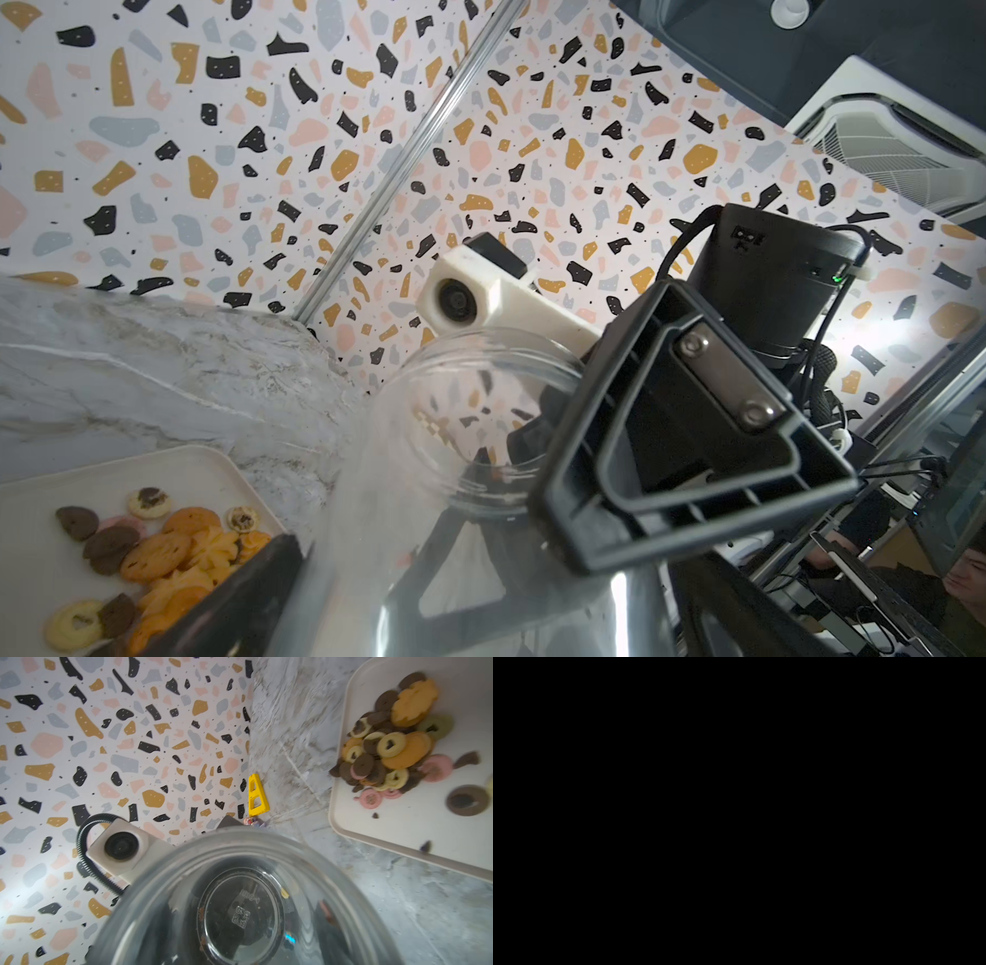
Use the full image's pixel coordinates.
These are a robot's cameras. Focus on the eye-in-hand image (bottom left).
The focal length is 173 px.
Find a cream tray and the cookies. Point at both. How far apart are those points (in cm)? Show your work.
Cream tray: pixel (399, 827), depth ≈ 24.9 cm
Cookies: pixel (395, 747), depth ≈ 22.4 cm
Offset in the image plane ≈ 10.3 cm
Depth offset = 24.9 − 22.4 = 2.5 cm
Total distance = √(offset in the image plane² + depth offset²) = √(10.3² + 2.5²) = 10.6 cm
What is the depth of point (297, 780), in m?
0.416
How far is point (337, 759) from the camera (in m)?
0.317
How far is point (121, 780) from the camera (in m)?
0.512
